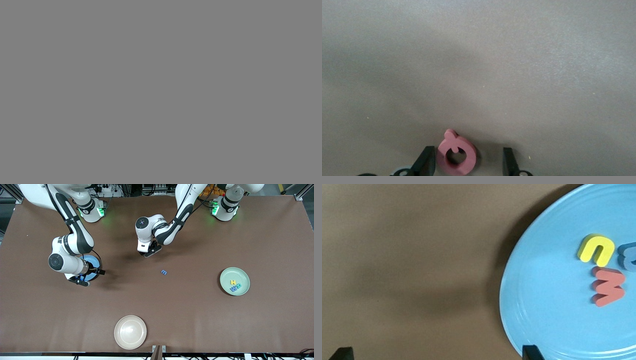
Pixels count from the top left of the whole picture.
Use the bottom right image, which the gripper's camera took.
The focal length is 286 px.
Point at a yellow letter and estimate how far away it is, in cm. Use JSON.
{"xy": [596, 247], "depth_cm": 23.1}
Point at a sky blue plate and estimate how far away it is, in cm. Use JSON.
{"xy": [552, 311], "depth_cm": 25.4}
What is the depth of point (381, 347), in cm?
28.4
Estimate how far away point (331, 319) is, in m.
0.27
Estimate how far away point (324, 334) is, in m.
0.28
